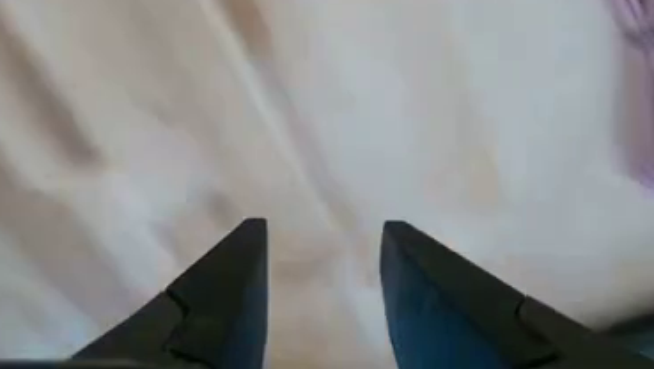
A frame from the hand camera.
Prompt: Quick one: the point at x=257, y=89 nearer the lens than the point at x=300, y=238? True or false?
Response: True.

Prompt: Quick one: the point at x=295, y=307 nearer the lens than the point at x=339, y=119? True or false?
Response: False.

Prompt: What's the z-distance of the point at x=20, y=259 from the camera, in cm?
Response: 30.1 cm.

